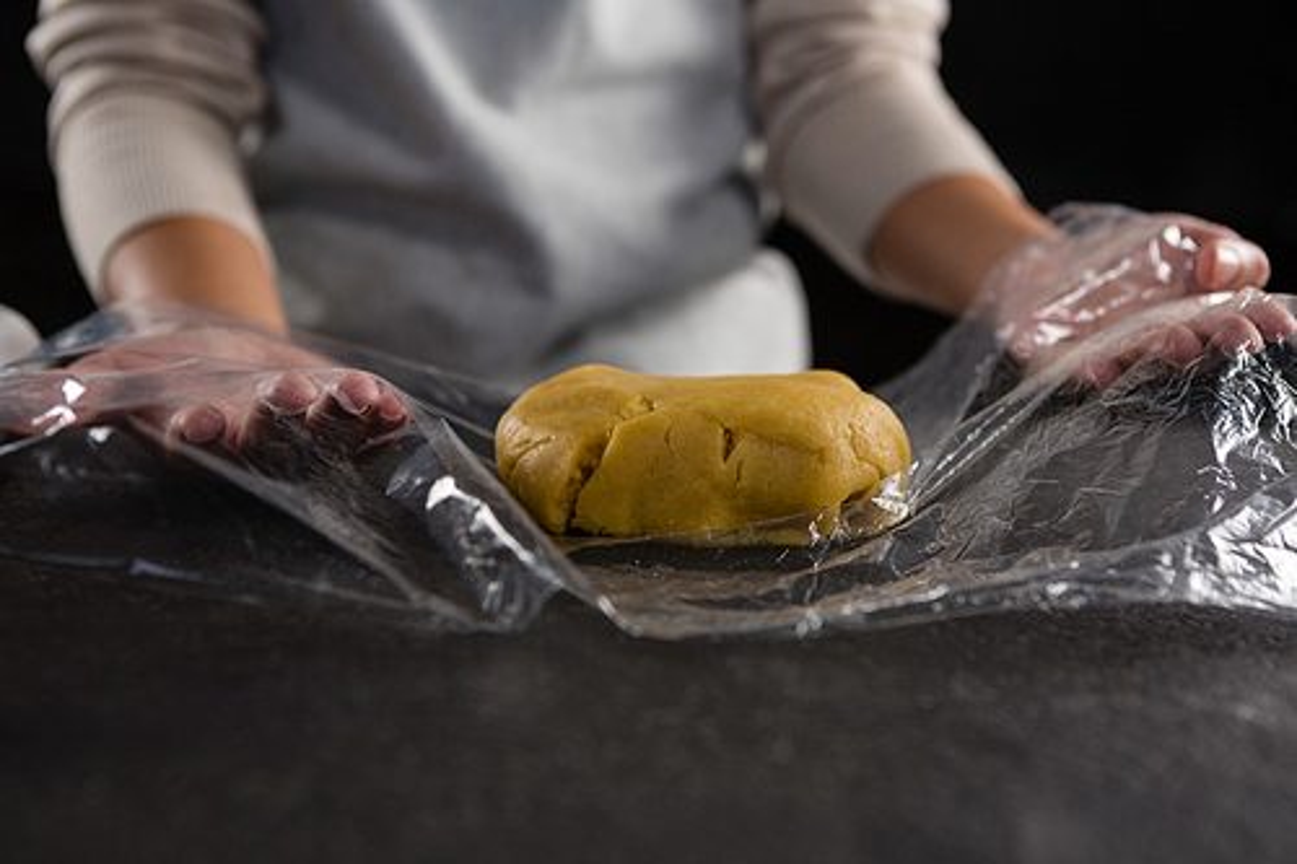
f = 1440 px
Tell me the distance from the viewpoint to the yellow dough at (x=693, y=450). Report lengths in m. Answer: 0.471
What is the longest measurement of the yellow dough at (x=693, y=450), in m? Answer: 0.135
